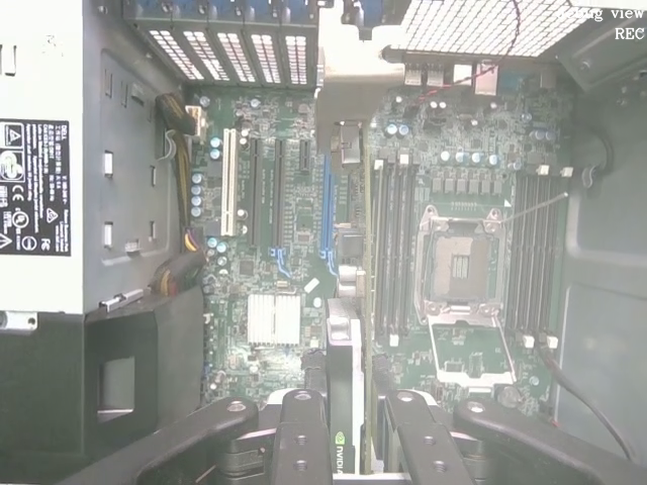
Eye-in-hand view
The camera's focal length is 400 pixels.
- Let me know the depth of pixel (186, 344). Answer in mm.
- 279 millimetres.
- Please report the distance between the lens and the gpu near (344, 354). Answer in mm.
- 131 millimetres.
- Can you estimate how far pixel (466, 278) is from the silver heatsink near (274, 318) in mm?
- 168 millimetres.
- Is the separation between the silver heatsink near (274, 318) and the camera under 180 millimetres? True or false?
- False.
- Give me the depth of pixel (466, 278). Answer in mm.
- 342 millimetres.
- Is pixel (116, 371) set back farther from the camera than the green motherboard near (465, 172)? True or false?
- False.
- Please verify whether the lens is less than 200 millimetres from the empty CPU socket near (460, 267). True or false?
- False.
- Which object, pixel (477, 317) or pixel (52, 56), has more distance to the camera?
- Pixel (477, 317).
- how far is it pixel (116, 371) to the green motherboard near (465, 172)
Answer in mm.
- 294 millimetres.
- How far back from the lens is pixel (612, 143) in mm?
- 298 millimetres.
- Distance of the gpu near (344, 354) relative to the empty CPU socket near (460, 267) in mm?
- 238 millimetres.
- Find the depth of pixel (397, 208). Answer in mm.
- 336 millimetres.
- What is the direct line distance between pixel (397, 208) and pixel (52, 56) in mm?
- 250 millimetres.
